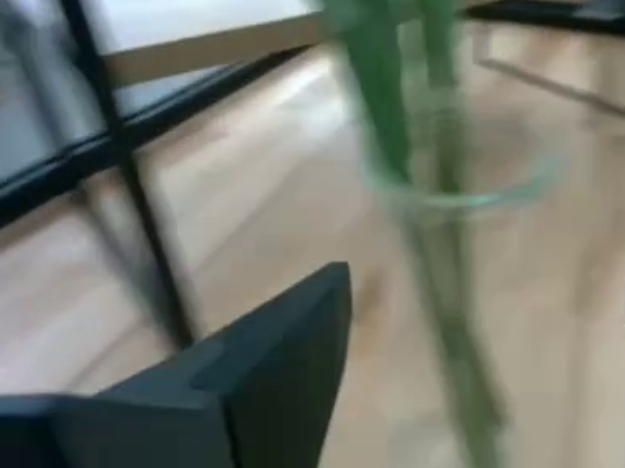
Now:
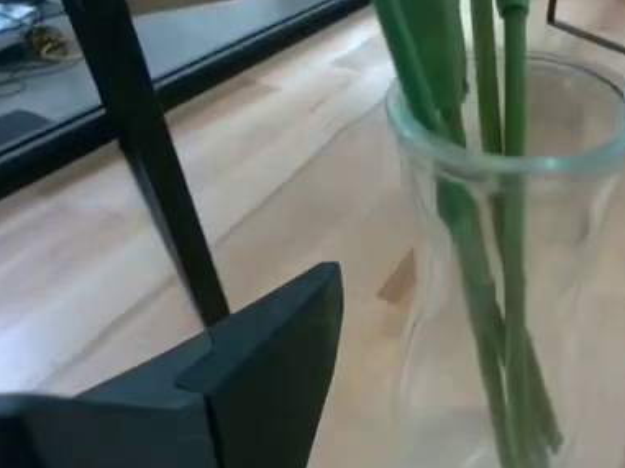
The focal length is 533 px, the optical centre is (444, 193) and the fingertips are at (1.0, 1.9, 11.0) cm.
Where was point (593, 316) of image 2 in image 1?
[533, 322]
